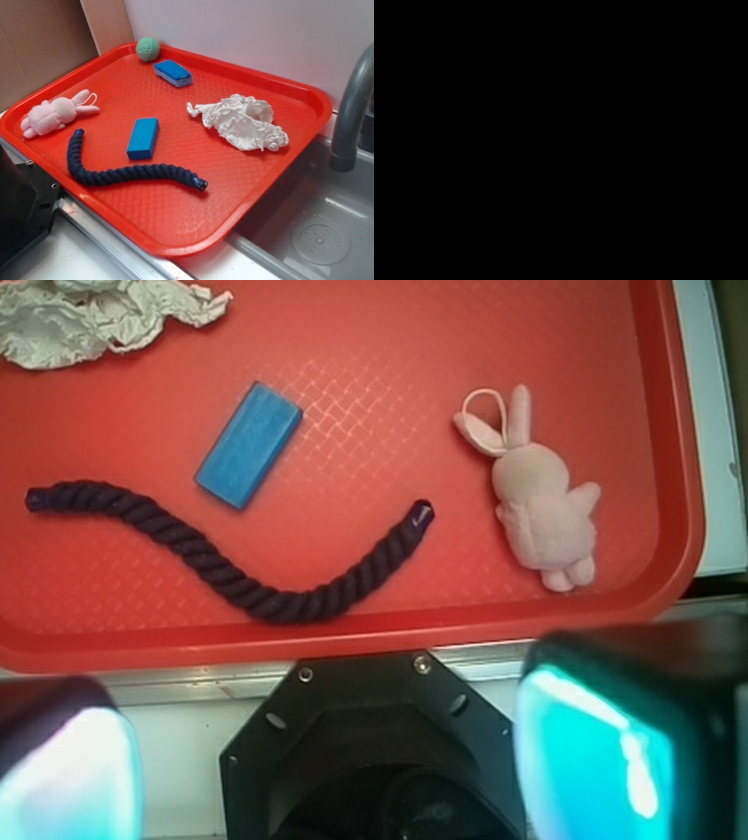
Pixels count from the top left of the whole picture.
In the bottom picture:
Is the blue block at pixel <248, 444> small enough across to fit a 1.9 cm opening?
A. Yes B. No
B. No
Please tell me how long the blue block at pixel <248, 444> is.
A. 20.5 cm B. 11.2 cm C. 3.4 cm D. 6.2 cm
D. 6.2 cm
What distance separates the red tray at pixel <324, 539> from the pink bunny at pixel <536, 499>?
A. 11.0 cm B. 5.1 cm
A. 11.0 cm
